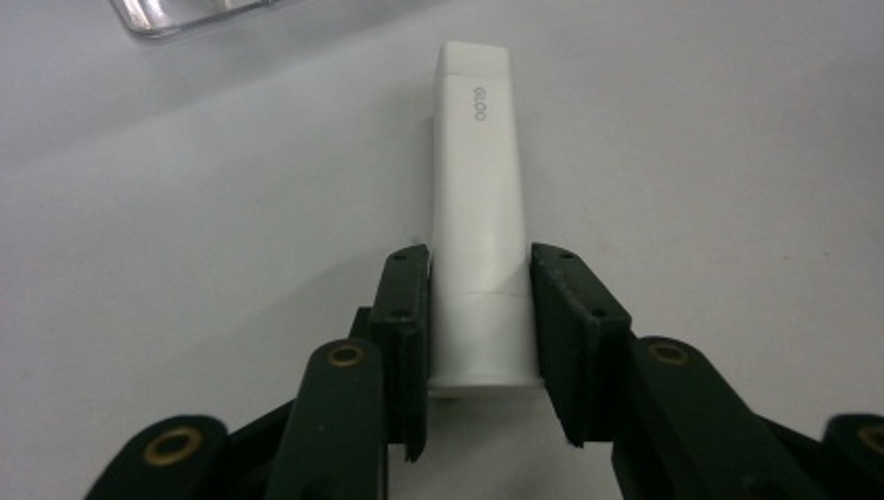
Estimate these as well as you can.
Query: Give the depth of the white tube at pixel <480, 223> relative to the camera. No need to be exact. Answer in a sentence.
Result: It's roughly 9 centimetres from the lens.
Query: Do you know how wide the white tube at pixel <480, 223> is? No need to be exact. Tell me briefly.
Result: Something like 2 centimetres.
